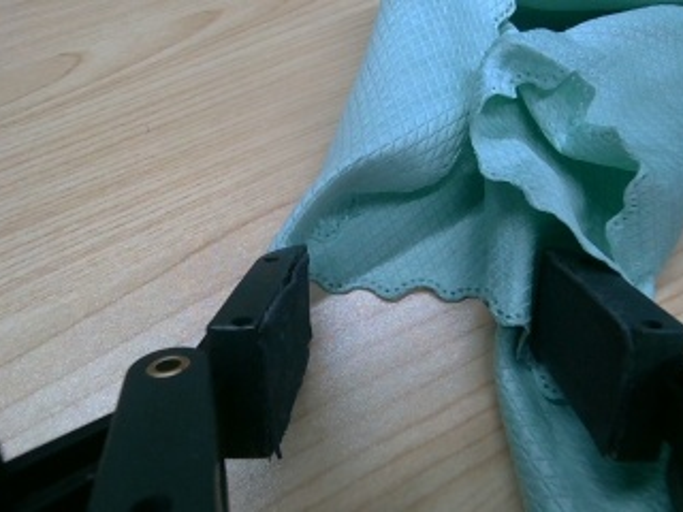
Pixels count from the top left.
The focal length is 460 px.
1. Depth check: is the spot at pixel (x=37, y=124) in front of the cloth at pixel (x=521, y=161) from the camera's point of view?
No
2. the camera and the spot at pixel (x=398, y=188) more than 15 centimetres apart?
No
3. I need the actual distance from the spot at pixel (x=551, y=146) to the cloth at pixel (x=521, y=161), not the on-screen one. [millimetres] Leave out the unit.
10
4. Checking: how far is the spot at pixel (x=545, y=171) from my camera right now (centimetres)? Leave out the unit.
8.8
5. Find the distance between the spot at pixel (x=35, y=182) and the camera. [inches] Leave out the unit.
5.5
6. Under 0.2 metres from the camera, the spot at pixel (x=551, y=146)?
Yes
